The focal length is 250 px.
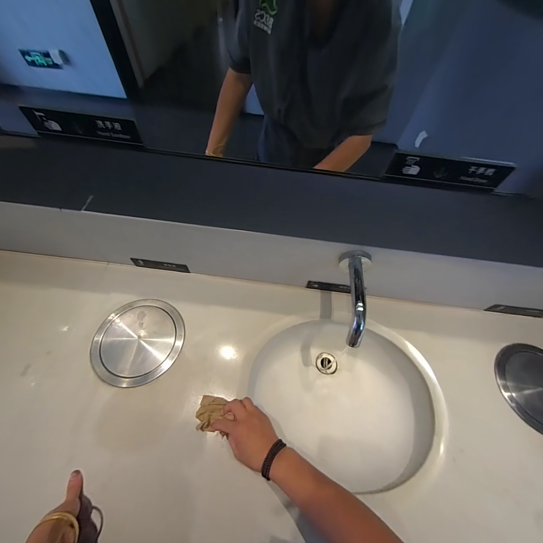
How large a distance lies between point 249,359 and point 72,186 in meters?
0.594

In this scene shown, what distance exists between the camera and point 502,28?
1.244 m

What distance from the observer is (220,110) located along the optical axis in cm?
77.8

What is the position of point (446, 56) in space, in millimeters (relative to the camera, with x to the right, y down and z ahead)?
(1093, -1343, 1534)

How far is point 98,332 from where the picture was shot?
55.7 cm

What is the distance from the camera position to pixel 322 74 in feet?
2.044

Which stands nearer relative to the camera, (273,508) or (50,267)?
(273,508)

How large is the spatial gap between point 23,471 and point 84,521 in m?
0.592

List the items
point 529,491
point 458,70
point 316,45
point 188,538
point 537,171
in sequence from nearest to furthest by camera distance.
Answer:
point 188,538, point 529,491, point 316,45, point 537,171, point 458,70

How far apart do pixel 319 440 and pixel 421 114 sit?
2.129 metres

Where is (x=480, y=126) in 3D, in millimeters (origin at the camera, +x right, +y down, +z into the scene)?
(1184, -825, 1394)

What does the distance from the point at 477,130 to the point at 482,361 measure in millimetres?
1478

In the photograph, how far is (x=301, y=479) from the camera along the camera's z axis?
1.196ft

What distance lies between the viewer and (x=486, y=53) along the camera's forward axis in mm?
1327

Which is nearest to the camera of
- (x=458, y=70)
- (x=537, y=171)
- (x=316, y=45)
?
(x=316, y=45)

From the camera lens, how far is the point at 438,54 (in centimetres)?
156.1

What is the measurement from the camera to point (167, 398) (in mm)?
512

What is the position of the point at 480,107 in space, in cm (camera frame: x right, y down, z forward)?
(117.8, -92.4, 138.7)

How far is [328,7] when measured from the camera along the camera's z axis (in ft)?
1.783

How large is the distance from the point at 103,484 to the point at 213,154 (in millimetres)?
875

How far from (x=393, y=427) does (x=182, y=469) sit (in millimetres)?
472

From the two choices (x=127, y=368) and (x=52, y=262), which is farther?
(x=52, y=262)

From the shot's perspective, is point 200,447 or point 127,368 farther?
point 127,368
